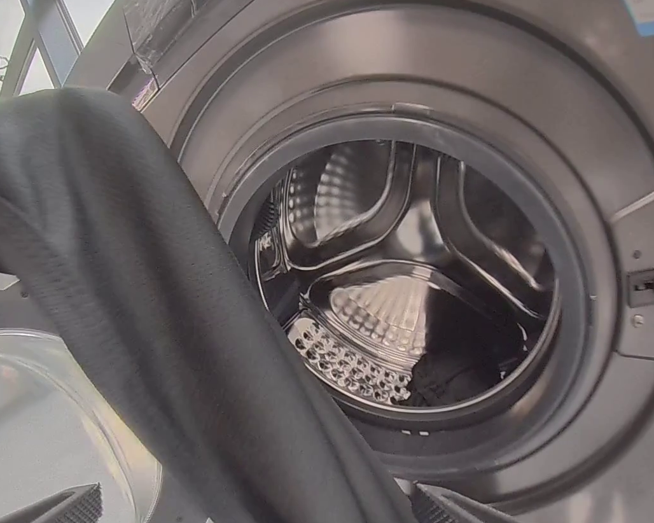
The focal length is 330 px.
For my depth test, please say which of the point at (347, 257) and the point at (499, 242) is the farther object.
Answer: the point at (347, 257)
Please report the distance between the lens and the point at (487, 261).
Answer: 48.4 centimeters
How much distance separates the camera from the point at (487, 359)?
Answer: 48.7 centimeters
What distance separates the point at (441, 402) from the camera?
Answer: 37.9 centimeters
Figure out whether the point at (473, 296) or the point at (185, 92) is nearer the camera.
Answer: the point at (185, 92)
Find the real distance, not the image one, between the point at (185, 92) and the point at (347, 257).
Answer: 38.6 centimeters
